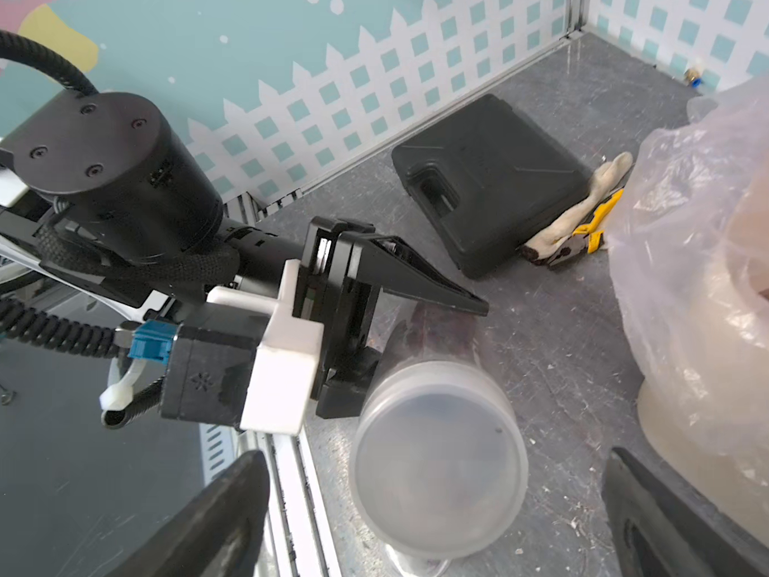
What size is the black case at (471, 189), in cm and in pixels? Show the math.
Real size ≈ 19.2 cm
Edge pixels: (429, 218), (550, 137)
Size in the image = sqrt((550 - 429)^2 + (218 - 137)^2) = 146 px
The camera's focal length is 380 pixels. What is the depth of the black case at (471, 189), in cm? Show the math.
Depth = focal length * real size / size in the image = 380 * 19.2 / 146 = 50.0 cm
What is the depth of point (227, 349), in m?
0.122
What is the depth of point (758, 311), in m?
0.147
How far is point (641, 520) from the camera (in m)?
0.078
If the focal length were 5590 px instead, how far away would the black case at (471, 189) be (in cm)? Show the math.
Depth = focal length * real size / size in the image = 5590 * 19.2 / 146 = 735.1 cm
